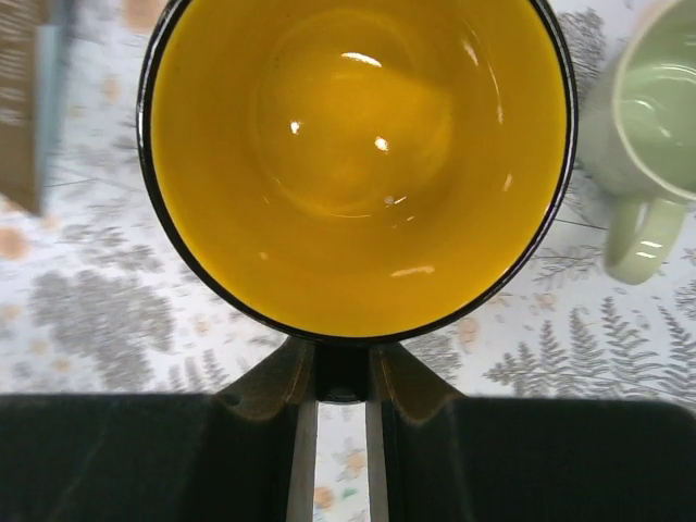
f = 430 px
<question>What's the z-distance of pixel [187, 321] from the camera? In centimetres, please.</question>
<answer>34.4 cm</answer>
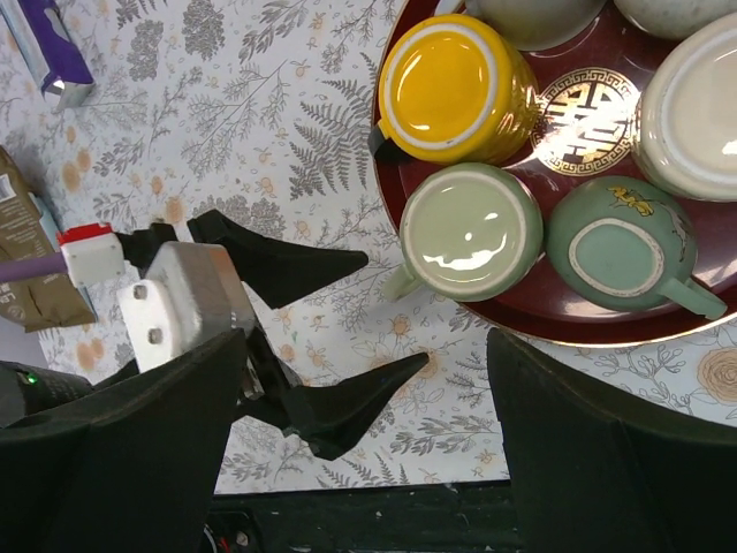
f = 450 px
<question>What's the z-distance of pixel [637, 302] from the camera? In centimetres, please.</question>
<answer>26.4 cm</answer>
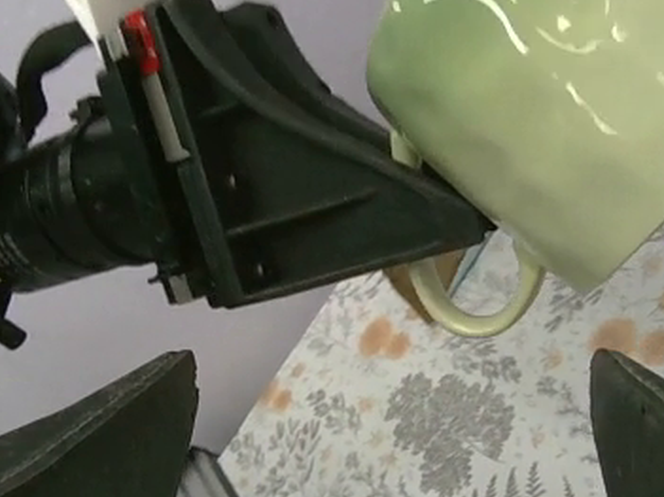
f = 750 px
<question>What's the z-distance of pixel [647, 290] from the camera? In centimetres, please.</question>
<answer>55.5 cm</answer>
